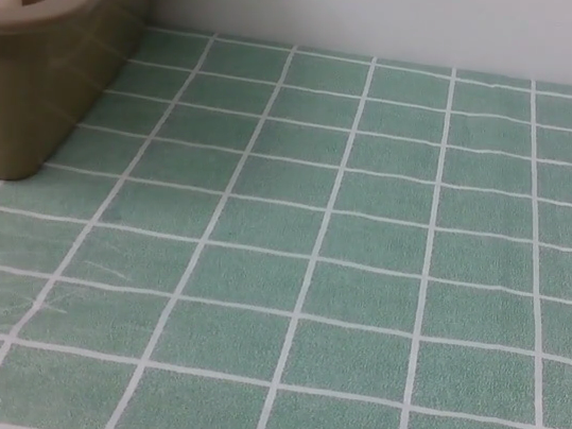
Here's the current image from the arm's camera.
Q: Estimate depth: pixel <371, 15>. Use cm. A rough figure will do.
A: 57
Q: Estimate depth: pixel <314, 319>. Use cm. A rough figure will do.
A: 37
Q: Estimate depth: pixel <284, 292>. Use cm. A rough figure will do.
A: 38
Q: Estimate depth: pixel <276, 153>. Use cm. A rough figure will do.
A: 48
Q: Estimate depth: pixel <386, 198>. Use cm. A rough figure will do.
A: 45
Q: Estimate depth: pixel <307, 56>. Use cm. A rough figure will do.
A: 57
